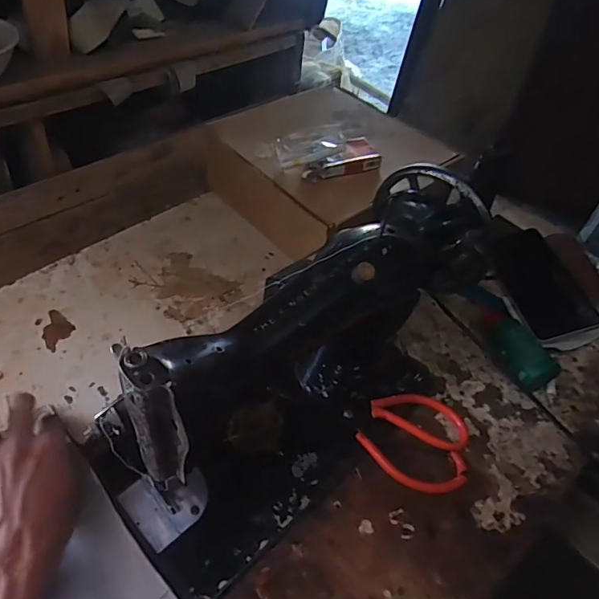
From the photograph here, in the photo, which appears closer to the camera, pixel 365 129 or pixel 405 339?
pixel 405 339

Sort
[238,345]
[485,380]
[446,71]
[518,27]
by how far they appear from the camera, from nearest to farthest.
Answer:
1. [238,345]
2. [485,380]
3. [518,27]
4. [446,71]

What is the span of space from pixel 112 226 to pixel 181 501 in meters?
0.513

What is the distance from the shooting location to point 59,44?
61.8cm

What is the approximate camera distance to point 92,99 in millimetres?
637

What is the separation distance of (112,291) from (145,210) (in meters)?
0.286

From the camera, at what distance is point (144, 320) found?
553 mm

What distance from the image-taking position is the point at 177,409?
0.294 meters

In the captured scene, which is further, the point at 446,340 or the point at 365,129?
the point at 365,129

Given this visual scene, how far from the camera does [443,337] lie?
0.589 meters

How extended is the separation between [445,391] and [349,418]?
0.389 ft

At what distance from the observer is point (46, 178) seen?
2.216 feet

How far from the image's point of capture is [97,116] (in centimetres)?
114.9

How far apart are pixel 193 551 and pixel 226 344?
19.2 cm

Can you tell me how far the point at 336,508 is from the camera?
44.3 cm

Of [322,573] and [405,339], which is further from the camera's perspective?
[405,339]

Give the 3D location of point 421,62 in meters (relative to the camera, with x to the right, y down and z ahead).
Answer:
(0.230, -0.453, 0.928)

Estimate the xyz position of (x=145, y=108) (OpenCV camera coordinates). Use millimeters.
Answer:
(-388, -480, 1184)

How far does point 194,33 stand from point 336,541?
2.408 ft

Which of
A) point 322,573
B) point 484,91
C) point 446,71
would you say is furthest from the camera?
point 446,71

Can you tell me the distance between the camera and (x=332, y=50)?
4.250 ft

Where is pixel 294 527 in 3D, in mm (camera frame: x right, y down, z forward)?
(-5, 199, 427)

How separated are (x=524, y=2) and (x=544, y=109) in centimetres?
17.1
